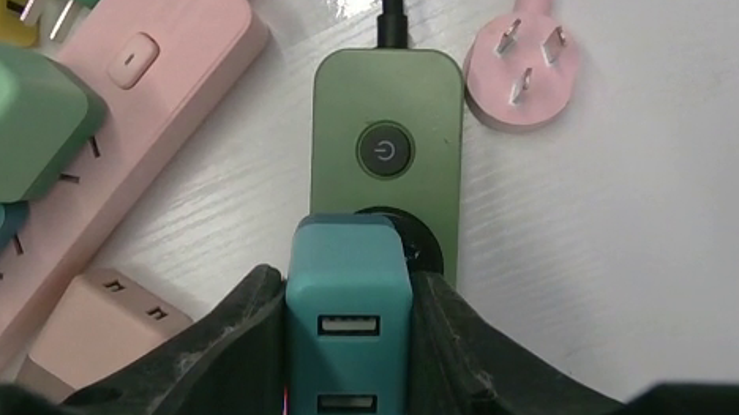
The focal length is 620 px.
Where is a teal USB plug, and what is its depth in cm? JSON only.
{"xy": [348, 289], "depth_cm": 11.9}
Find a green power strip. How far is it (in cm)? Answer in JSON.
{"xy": [389, 106], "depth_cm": 18.7}
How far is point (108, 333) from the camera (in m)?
0.202
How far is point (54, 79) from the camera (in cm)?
17.3
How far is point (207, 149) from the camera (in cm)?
22.2
